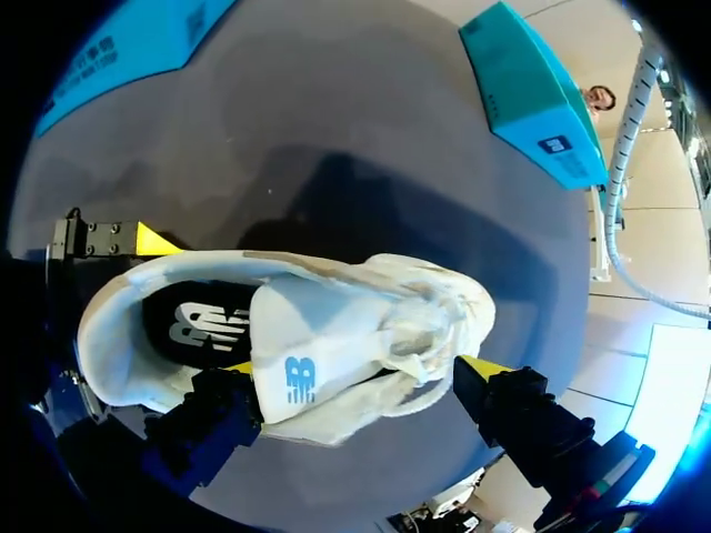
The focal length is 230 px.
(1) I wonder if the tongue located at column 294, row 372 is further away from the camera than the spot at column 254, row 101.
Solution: Nope
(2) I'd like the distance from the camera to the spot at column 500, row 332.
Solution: The spot at column 500, row 332 appears at a camera distance of 291mm.
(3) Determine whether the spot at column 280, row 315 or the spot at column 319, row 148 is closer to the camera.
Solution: Of the two, the spot at column 280, row 315 and the spot at column 319, row 148, the one nearest the camera is the spot at column 280, row 315.
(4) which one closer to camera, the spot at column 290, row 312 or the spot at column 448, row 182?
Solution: For the spot at column 290, row 312 versus the spot at column 448, row 182, closer to the camera is the spot at column 290, row 312.
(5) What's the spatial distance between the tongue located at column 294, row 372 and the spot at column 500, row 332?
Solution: The Euclidean distance from the tongue located at column 294, row 372 to the spot at column 500, row 332 measures 303mm.
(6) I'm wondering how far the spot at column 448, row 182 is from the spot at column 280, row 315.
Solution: Going straight from the spot at column 280, row 315 to the spot at column 448, row 182 covers 225mm.
